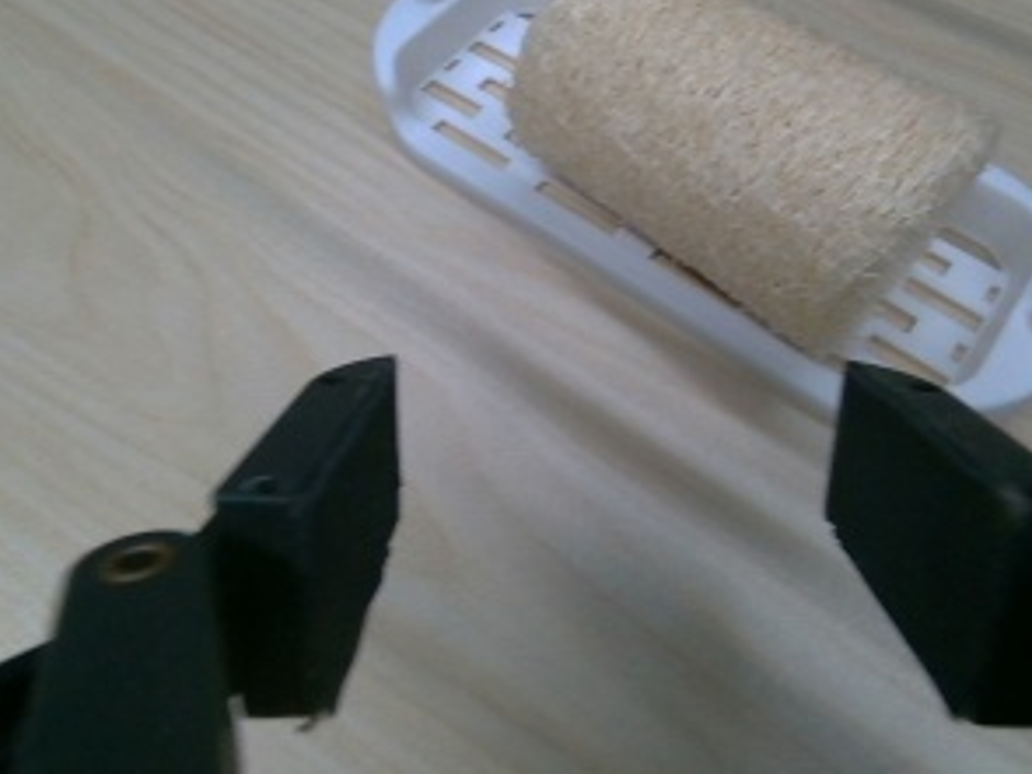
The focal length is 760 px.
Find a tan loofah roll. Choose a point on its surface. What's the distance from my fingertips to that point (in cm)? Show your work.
Where the fingertips would meet: pixel (601, 397), depth ≈ 11.2 cm
Tan loofah roll: pixel (785, 162), depth ≈ 12.8 cm
Forward = object depth - fingertip depth = 12.8 - 11.2 = 1.6 cm
Right of the fingertips ≈ 3.3 cm
Down from the fingertips ≈ -3.9 cm
Straight-line distance = √(forward² + right² + down²) = √(1.6² + 3.3² + (-3.9)²) = 5.4 cm
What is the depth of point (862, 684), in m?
0.131
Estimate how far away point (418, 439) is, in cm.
15.2
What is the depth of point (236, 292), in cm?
16.7
